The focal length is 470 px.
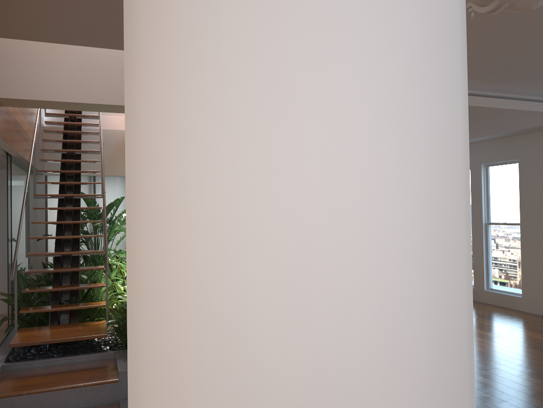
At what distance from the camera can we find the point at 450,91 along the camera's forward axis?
1.20 feet

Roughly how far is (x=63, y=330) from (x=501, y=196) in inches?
266

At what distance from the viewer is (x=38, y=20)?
272 centimetres

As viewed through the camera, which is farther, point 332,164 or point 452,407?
point 452,407

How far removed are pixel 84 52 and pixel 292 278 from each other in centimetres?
443

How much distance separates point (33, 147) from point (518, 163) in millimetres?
6987

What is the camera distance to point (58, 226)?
18.4 ft

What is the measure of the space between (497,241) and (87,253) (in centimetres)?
631

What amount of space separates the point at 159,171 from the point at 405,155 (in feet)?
0.60

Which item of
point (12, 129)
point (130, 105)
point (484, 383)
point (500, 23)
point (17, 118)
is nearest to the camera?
point (130, 105)

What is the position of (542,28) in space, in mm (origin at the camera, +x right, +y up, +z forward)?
(1707, 1102, 2965)

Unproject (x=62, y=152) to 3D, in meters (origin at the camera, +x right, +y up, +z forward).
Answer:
(-2.96, 0.72, 6.66)

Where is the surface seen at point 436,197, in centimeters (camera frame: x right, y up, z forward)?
(12, 0, 35)

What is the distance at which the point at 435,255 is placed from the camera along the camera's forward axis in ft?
1.14

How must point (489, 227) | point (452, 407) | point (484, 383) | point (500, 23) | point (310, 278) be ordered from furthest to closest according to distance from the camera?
point (489, 227)
point (484, 383)
point (500, 23)
point (452, 407)
point (310, 278)

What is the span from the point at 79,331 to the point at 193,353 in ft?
14.5

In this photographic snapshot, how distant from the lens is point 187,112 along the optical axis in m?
0.34

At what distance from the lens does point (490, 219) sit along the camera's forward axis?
794 cm

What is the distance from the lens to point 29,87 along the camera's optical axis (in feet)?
13.2

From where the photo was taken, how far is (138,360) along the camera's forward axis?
1.27 ft

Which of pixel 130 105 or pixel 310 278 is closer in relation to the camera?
pixel 310 278

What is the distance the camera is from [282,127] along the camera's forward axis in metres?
0.32

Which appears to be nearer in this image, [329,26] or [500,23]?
[329,26]
